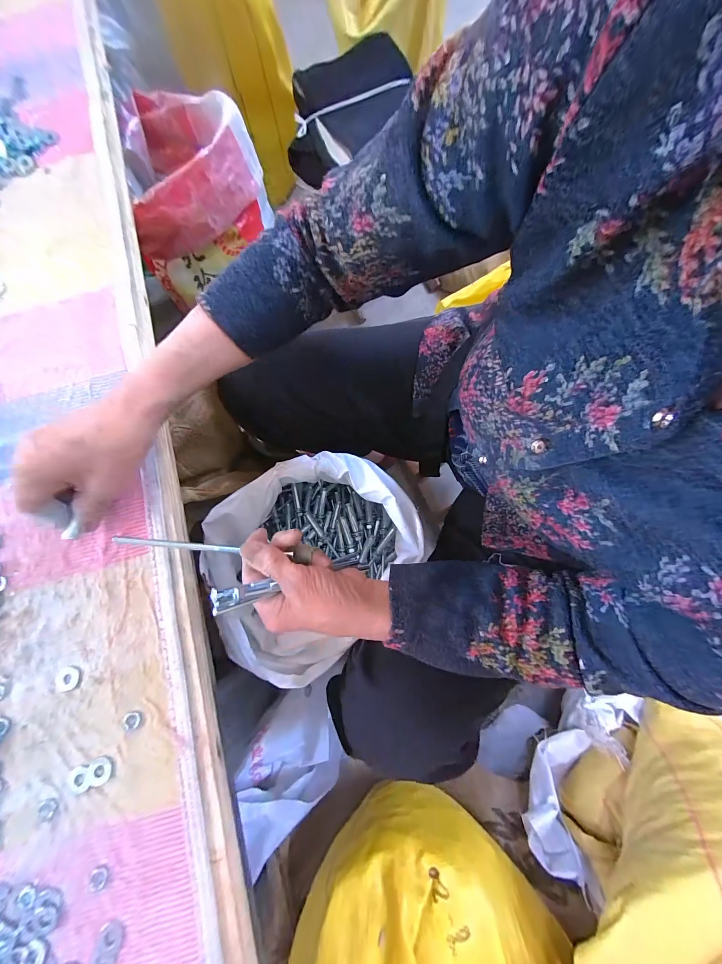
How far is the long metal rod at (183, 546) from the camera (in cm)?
27.5
